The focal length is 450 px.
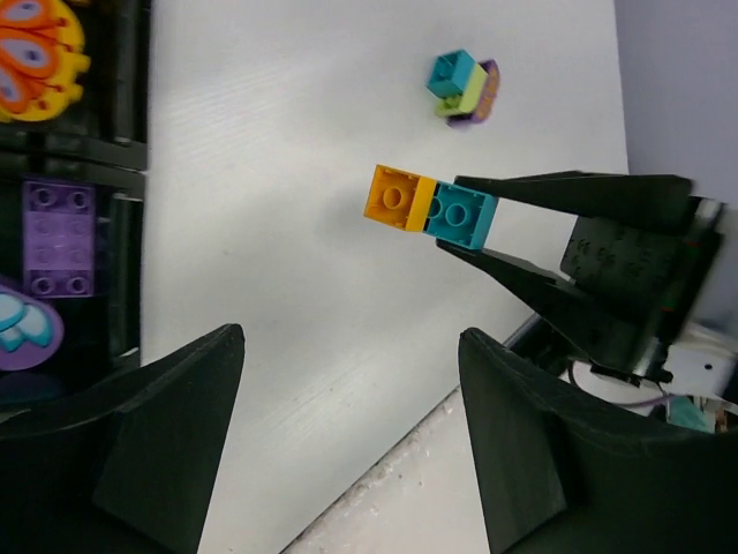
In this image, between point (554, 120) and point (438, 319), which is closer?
point (438, 319)

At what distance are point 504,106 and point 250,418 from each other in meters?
0.399

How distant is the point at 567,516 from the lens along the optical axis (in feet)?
0.226

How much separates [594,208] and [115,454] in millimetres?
207

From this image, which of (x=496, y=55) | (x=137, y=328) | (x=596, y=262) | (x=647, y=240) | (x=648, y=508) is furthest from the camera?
(x=496, y=55)

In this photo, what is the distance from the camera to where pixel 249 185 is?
0.326m

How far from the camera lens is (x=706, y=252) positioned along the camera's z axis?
0.188 meters

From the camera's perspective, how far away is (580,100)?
56.2 centimetres

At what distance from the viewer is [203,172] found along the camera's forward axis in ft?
1.004

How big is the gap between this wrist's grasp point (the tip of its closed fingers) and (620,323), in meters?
0.125

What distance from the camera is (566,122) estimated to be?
1.808ft

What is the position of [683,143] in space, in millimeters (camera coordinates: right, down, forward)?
(463, -203, 647)

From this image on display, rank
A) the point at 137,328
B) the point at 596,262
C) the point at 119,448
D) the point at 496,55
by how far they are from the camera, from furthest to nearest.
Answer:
1. the point at 496,55
2. the point at 137,328
3. the point at 596,262
4. the point at 119,448

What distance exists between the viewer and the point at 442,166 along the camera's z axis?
0.438 m

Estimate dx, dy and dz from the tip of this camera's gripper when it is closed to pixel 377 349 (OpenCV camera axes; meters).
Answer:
(0.018, 0.045, 0.278)

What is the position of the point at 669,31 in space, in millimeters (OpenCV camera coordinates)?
(402, -333, 589)

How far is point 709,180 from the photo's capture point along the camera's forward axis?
0.647 m

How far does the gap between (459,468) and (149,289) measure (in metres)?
0.411

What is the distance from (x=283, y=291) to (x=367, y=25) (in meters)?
0.225

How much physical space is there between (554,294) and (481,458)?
12.4 cm

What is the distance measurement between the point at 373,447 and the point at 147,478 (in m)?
0.385

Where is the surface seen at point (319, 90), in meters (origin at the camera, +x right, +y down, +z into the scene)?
(-0.034, -0.149, 0.347)

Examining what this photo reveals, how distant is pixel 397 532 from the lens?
488 mm

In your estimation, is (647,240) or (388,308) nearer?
(647,240)

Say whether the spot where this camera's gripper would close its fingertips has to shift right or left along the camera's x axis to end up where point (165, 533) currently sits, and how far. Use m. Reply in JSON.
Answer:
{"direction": "left", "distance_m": 0.036}

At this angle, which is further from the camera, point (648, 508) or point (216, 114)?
point (216, 114)

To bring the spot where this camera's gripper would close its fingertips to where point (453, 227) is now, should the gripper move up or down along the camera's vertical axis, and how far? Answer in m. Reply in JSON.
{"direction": "up", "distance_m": 0.049}
